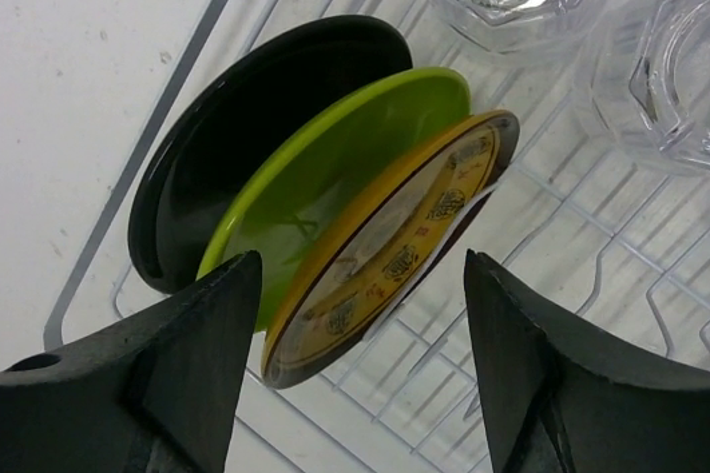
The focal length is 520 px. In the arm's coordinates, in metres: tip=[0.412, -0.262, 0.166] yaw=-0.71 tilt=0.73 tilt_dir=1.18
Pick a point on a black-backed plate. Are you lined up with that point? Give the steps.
Black-backed plate: at (322, 59)
Going straight down, the gripper lands at: (441, 200)
Error right in the image ≈ -0.025 m
Error up in the image ≈ 0.066 m
Image right, in the arm's axes = (cos(yaw), sin(yaw)) = (cos(-0.71), sin(-0.71)) = (0.758, -0.652)
Image up, in the arm's axes = (-sin(yaw), cos(yaw)) = (0.652, 0.758)
Move = error right × image right + error up × image up = -0.025 × (0.758, -0.652) + 0.066 × (0.652, 0.758) = (0.024, 0.066) m
New position = tip + move = (0.412, -0.262) + (0.024, 0.066) = (0.436, -0.196) m
Distance to move = √(0.024² + 0.066²) = 0.070 m
Lined up (within 0.02 m)? 0.070 ≥ 0.02, so no
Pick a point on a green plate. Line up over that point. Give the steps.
Green plate: at (293, 198)
Going straight down, the gripper lands at: (441, 200)
Error right in the image ≈ -0.029 m
Error up in the image ≈ 0.020 m
Image right, in the arm's axes = (cos(yaw), sin(yaw)) = (cos(-0.71), sin(-0.71)) = (0.758, -0.652)
Image up, in the arm's axes = (-sin(yaw), cos(yaw)) = (0.652, 0.758)
Move = error right × image right + error up × image up = -0.029 × (0.758, -0.652) + 0.020 × (0.652, 0.758) = (-0.009, 0.034) m
New position = tip + move = (0.412, -0.262) + (-0.009, 0.034) = (0.403, -0.228) m
Distance to move = √((-0.009)² + 0.034²) = 0.035 m
Lined up already (within 0.02 m)? 0.035 ≥ 0.02, so no
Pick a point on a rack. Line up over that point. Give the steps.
Rack: at (617, 239)
Going straight down, the gripper lands at: (441, 200)
Error right in the image ≈ 0.094 m
Error up in the image ≈ -0.016 m
Image right, in the arm's axes = (cos(yaw), sin(yaw)) = (cos(-0.71), sin(-0.71)) = (0.758, -0.652)
Image up, in the arm's axes = (-sin(yaw), cos(yaw)) = (0.652, 0.758)
Move = error right × image right + error up × image up = 0.094 × (0.758, -0.652) + (-0.016) × (0.652, 0.758) = (0.061, -0.073) m
New position = tip + move = (0.412, -0.262) + (0.061, -0.073) = (0.473, -0.335) m
Distance to move = √(0.061² + (-0.073)²) = 0.095 m
Lined up already (within 0.02 m)? 0.095 ≥ 0.02, so no
